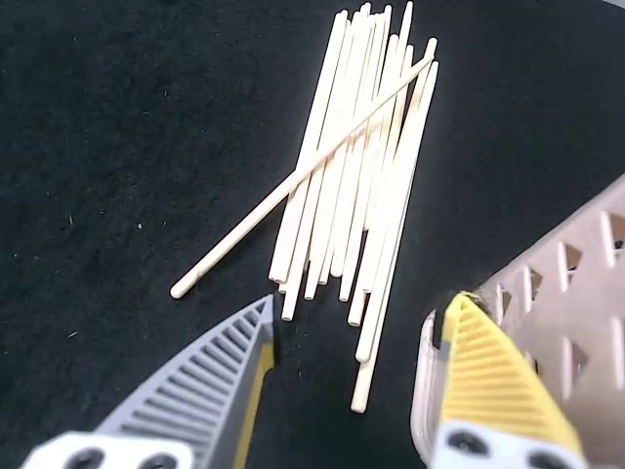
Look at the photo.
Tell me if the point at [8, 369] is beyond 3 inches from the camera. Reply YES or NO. YES
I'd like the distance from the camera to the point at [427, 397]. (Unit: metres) 0.18 metres
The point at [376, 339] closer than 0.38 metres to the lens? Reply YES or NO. YES
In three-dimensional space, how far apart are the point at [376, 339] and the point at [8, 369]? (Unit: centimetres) 14 centimetres
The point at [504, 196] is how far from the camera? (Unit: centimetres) 24 centimetres
